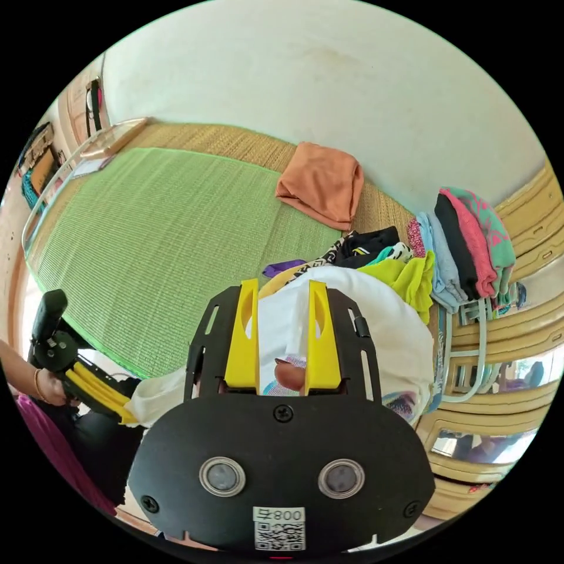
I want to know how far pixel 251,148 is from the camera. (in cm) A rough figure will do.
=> 50 cm.
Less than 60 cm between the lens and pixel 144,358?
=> Yes.
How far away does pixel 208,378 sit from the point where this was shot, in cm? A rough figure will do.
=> 6 cm.
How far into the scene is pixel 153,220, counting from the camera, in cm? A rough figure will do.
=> 34 cm.
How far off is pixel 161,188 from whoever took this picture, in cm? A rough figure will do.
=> 37 cm.
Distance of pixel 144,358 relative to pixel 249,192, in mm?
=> 507 mm.
